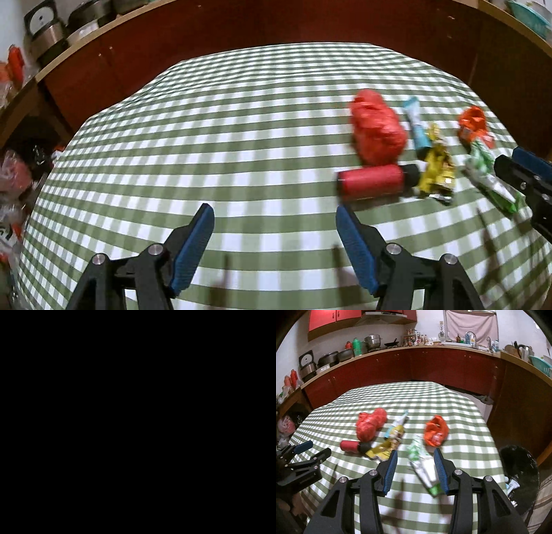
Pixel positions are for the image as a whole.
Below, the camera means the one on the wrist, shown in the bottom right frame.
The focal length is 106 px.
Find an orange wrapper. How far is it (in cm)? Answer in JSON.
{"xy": [435, 433], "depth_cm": 16.9}
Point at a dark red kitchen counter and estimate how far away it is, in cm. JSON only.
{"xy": [414, 361], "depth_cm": 170.3}
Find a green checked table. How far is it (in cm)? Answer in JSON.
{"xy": [457, 406], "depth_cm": 26.4}
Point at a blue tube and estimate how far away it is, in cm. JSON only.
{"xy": [398, 422], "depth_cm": 22.0}
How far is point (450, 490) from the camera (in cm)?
6.1
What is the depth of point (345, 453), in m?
0.183
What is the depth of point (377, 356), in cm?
118.2
